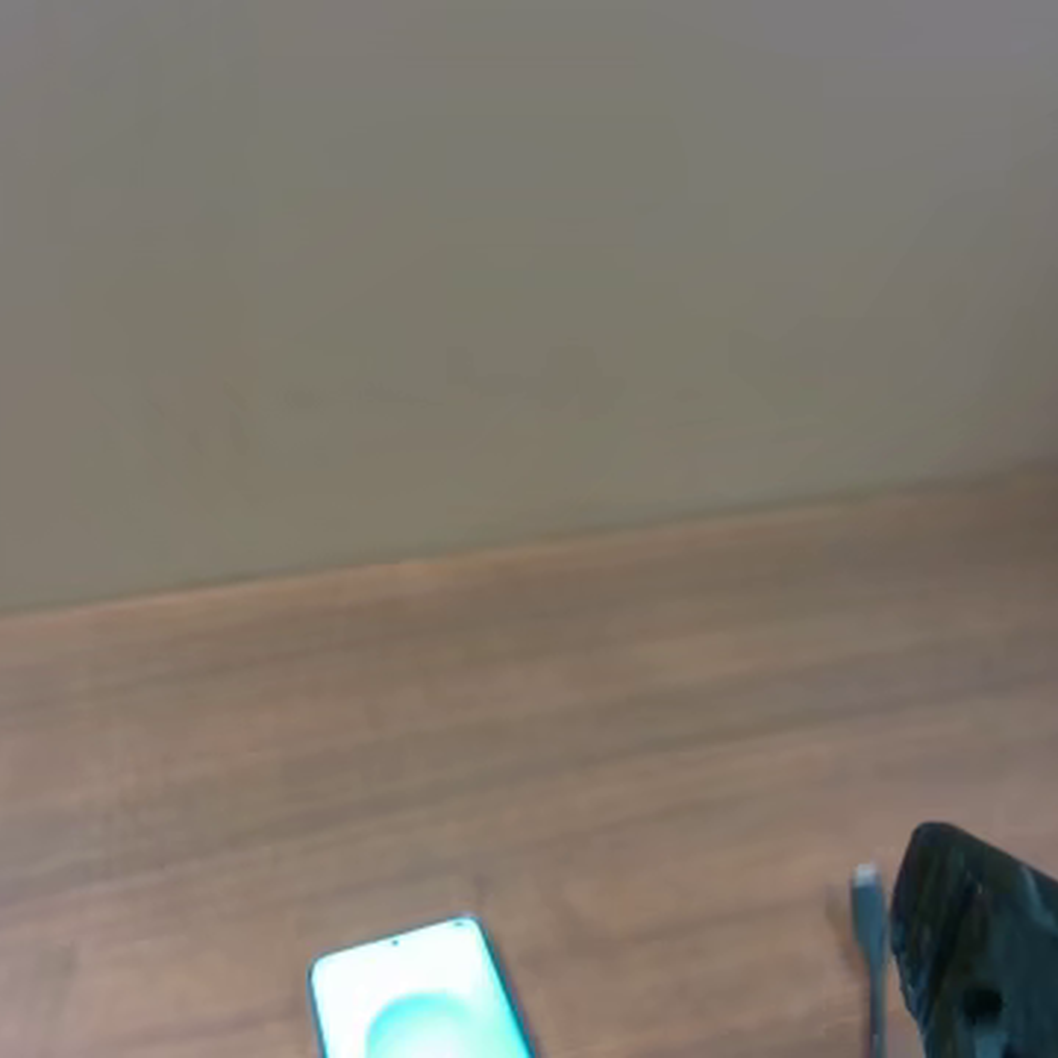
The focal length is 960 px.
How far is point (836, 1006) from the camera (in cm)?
34.6
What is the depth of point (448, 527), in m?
0.652
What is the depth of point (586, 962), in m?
0.367
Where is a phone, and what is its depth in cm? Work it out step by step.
Position in the image: (409, 997)
Opposite edges: (312, 987), (504, 987)
Size in the image = 504 − 312 = 192 px
Physical size ≈ 7.1 cm
Depth = focal length × physical size ÷ size in the image = 960 × 7.1 ÷ 192 = 35.5 cm
